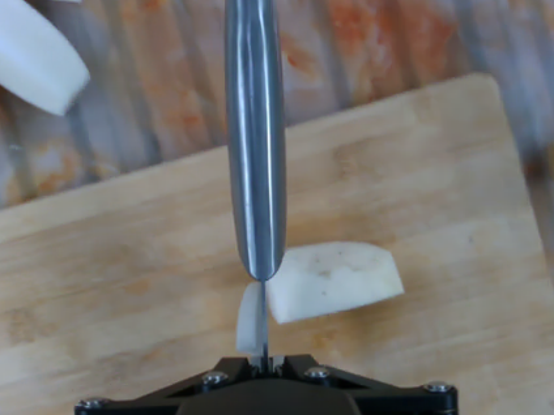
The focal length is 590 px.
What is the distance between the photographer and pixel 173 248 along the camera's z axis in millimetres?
341

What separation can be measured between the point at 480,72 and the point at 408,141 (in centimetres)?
6.3

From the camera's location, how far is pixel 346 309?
31.0cm

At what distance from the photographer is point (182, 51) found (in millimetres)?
354

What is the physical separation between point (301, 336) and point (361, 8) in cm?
19.5

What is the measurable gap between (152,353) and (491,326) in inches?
7.70

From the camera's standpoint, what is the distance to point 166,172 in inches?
13.39

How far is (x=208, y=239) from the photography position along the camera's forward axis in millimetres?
340

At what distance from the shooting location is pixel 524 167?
35.0 cm

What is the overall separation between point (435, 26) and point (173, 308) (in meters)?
0.225

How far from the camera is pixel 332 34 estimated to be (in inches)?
13.83

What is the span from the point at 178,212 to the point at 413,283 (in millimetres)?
141

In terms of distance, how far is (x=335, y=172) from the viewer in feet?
1.107

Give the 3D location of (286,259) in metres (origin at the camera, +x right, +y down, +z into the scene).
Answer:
(0.005, 0.028, 0.323)

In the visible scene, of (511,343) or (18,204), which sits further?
(18,204)

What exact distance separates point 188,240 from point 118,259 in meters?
0.043

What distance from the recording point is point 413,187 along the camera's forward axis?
0.336 m

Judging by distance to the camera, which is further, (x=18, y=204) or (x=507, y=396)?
(x=18, y=204)

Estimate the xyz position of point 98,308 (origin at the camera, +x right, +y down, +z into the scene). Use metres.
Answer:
(-0.104, 0.059, 0.343)

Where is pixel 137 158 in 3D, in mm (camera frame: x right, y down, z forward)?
(-84, -30, 357)

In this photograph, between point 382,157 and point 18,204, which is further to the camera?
point 18,204
